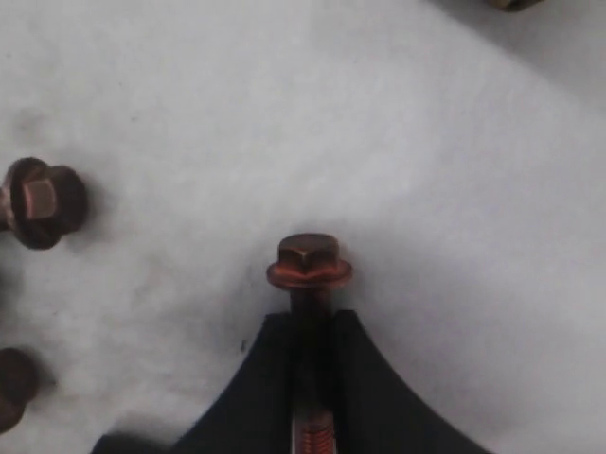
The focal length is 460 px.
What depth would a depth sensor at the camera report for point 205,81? 9.7 cm
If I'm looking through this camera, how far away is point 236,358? 10.8 cm
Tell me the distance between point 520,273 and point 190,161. 7.9 cm
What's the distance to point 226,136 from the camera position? 10.0 cm
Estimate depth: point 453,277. 10.7 cm
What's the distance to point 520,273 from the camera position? 10.8 cm
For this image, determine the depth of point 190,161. 10.0 cm
